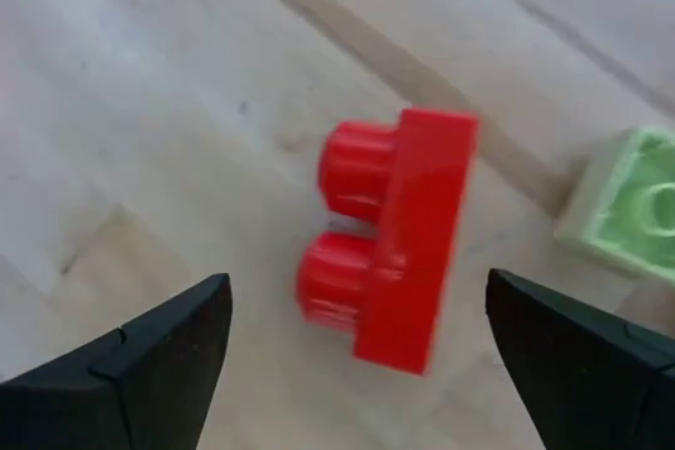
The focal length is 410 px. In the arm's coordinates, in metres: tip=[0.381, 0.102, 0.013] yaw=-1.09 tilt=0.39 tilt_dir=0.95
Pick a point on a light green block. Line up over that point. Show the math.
Light green block: pixel (652, 207)
Spot straight below the gripper: (368, 294)
Gap right in the picture ~ 0.070 m
Gap up in the picture ~ 0.022 m
Picture right, in the arm's axes = (cos(yaw), sin(yaw)) = (cos(-1.09), sin(-1.09)) = (0.462, -0.887)
Picture up, in the arm's axes = (-sin(yaw), cos(yaw)) = (0.887, 0.462)
Move = gap right * picture right + gap up * picture up = 0.070 * (0.462, -0.887) + 0.022 * (0.887, 0.462) = (0.052, -0.052) m
Target = tip + move = (0.381, 0.102) + (0.052, -0.052) = (0.433, 0.050) m
Distance to move = sqrt(0.052**2 + (-0.052)**2) = 0.074 m
Lined up already (within 0.02 m)? 0.074 >= 0.02, so no
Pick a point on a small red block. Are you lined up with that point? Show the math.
Small red block: pixel (395, 258)
Spot straight below the gripper: (368, 294)
Gap right in the picture ~ 0.006 m
Gap up in the picture ~ 0.010 m
Picture right, in the arm's axes = (cos(yaw), sin(yaw)) = (cos(-1.09), sin(-1.09)) = (0.462, -0.887)
Picture up, in the arm's axes = (-sin(yaw), cos(yaw)) = (0.887, 0.462)
Move = gap right * picture right + gap up * picture up = 0.006 * (0.462, -0.887) + 0.010 * (0.887, 0.462) = (0.012, -0.001) m
Target = tip + move = (0.381, 0.102) + (0.012, -0.001) = (0.393, 0.101) m
Distance to move = sqrt(0.012**2 + (-0.001)**2) = 0.012 m
Lined up (within 0.02 m)? 0.012 < 0.02, so yes
